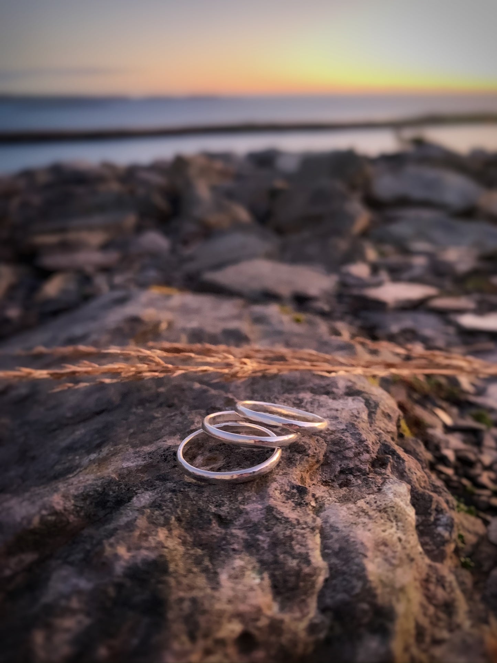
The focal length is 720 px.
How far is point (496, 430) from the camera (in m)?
0.200
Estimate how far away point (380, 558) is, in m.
0.132
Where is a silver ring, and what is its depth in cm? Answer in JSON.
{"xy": [234, 472], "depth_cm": 14.6}
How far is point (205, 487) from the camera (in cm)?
14.6
